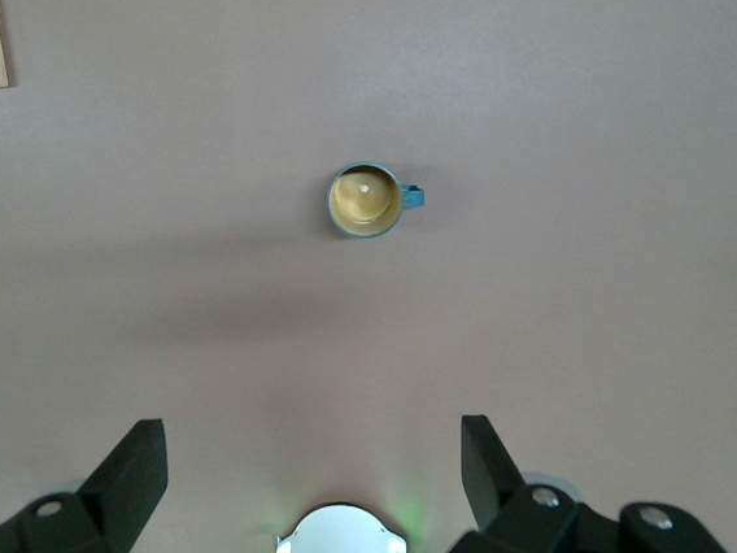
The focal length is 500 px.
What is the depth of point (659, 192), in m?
0.615
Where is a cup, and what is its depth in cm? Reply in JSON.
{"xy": [367, 199], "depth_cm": 62.5}
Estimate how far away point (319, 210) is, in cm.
63.6
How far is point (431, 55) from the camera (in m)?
0.592
